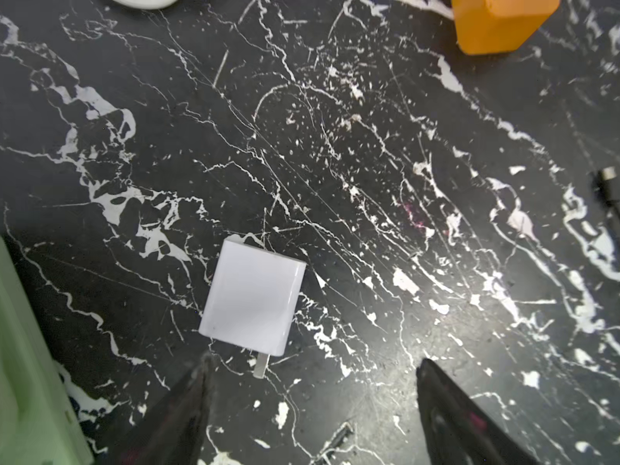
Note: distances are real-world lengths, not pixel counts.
For the log: distance between the spot at x=114, y=202 and the spot at x=352, y=355? 7.2 in
From this vantage point, how far off is the spot at x=352, y=355? 6.8 in
Estimate the camera's range to the spot at x=341, y=51. 7.3 in
